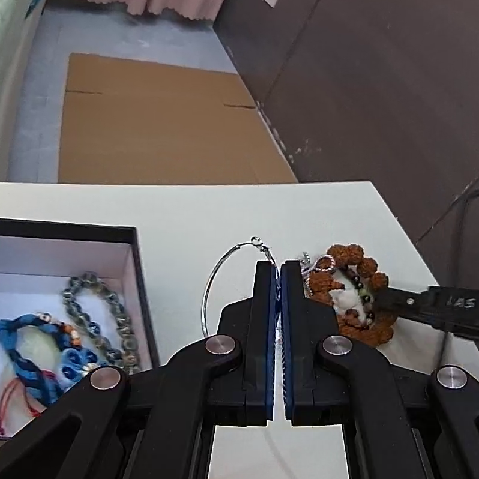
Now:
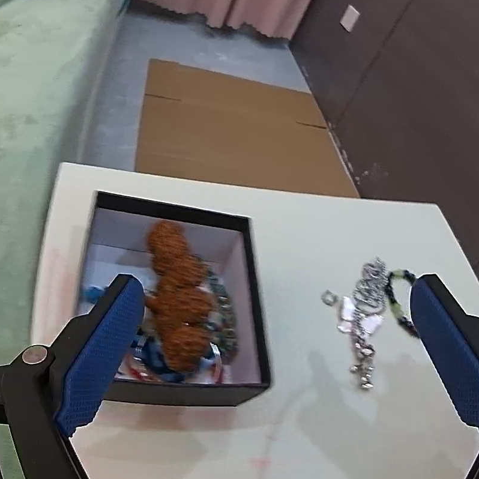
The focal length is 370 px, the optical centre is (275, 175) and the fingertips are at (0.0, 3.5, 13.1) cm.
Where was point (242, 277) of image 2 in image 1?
[135, 294]
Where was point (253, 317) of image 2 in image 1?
[147, 339]
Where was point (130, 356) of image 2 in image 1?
[26, 395]
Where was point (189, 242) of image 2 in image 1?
[76, 260]
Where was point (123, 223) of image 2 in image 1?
[3, 247]
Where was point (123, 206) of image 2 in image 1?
out of view
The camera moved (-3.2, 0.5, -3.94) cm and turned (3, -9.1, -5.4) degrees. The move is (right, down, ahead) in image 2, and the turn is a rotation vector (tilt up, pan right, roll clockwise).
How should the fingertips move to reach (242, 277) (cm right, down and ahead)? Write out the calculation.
Match in image 1: (135, 294)
Lens distortion: too large to triangulate
Depth by eye ~ 22.4 cm
Right of the camera ~ -2.0 cm
Down from the camera ~ 6.4 cm
From the fingertips = (right, down, depth) - fingertips = (-2.0, 6.4, 22.4) - (0.0, 3.5, 13.1) = (-2.0, 2.9, 9.3) cm
Between the fingers? no
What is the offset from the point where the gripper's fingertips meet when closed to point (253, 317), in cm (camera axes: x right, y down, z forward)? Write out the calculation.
Match in image 1: (147, 339)
Lens distortion: too large to triangulate
Depth by eye ~ 20.0 cm
Right of the camera ~ -1.2 cm
Down from the camera ~ 8.1 cm
From the fingertips = (right, down, depth) - fingertips = (-1.2, 8.1, 20.0) - (0.0, 3.5, 13.1) = (-1.2, 4.6, 6.9) cm
Between the fingers? no
